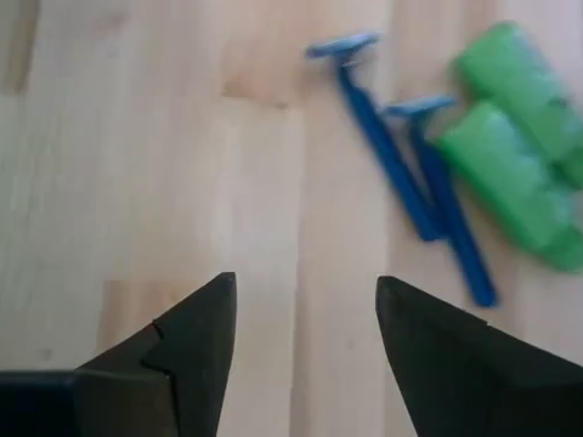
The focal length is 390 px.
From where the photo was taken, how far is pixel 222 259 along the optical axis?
0.183 metres

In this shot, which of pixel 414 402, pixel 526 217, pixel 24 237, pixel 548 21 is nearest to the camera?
pixel 414 402

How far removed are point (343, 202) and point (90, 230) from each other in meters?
0.121

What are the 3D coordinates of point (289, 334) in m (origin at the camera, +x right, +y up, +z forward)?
(-0.001, -0.055, 0.185)

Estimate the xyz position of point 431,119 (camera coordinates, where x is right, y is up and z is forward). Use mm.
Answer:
(76, 54, 217)

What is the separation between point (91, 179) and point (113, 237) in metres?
0.029

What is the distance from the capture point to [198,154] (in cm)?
18.8

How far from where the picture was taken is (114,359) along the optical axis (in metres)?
0.060

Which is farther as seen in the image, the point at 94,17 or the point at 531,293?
the point at 531,293

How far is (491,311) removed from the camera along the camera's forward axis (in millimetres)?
213

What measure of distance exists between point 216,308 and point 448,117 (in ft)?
0.618

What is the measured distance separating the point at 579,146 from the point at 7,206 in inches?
11.11

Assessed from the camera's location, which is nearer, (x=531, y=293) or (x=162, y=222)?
(x=162, y=222)

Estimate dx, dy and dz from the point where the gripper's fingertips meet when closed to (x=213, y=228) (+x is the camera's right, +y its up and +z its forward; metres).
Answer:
(-0.042, 0.015, 0.074)

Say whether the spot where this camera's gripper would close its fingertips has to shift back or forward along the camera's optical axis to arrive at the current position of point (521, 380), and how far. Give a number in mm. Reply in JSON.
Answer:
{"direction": "back", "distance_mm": 52}

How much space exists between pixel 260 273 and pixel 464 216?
0.112m

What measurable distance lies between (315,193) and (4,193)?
0.141 meters

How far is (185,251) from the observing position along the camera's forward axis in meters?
0.179

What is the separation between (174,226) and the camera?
0.179 meters

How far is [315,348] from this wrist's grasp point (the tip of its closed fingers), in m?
0.088

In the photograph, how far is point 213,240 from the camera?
18.3 cm

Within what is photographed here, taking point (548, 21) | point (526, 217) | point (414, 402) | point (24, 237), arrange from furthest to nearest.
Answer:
1. point (548, 21)
2. point (526, 217)
3. point (24, 237)
4. point (414, 402)

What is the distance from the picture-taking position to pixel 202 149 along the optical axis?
0.188 metres

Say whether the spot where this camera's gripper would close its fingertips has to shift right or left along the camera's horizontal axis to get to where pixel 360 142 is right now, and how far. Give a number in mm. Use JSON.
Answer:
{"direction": "right", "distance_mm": 31}

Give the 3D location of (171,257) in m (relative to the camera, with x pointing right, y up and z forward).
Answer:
(-0.055, -0.018, 0.177)

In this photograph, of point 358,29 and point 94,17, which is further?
point 358,29

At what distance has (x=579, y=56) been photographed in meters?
0.254
